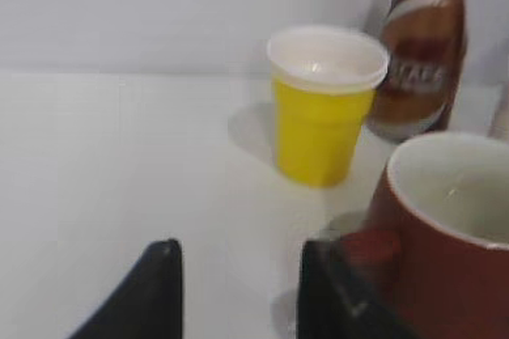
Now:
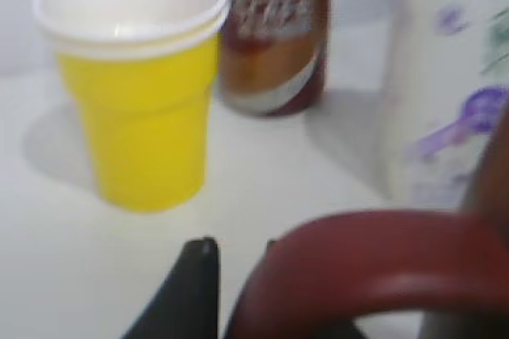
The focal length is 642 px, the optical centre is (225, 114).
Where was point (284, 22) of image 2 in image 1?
[423, 82]
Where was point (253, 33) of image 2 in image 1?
[400, 85]
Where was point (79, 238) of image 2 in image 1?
[264, 197]
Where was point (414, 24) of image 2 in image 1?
out of view
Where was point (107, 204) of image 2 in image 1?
[282, 180]
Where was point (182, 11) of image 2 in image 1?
[356, 66]
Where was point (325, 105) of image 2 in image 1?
hidden
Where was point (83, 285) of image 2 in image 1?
[265, 224]
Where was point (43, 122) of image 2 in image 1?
[242, 117]
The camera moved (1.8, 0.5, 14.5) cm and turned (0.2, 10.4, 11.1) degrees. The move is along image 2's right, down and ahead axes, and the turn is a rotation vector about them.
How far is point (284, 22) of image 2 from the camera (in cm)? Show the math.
Match in image 1: (423, 82)
Lens distortion: small
With the camera's turn undone = (423, 82) rotated by (-0.2, -10.4, -11.1) degrees = (292, 60)
Disparity in y = 60 - 22 = 38 px
Pixels from centre = 60 - 114 = -54 px
Depth = (focal length * move down - pixels from centre * move ahead) / disparity = (642 * 0.5 - (-54) * 14.5) / 38 = (321 - (-783)) / 38 = 1104 / 38 = 29.1 cm
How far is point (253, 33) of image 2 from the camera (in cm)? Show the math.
Match in image 1: (400, 85)
Lens distortion: small
With the camera's turn undone = (400, 85) rotated by (-0.2, -10.4, -11.1) degrees = (272, 67)
Disparity in y = 67 - 33 = 34 px
Pixels from centre = 67 - 114 = -47 px
Depth = (focal length * move down - pixels from centre * move ahead) / disparity = (642 * 0.5 - (-47) * 14.5) / 34 = (321 - (-681.5)) / 34 = 1002.5 / 34 = 29.5 cm
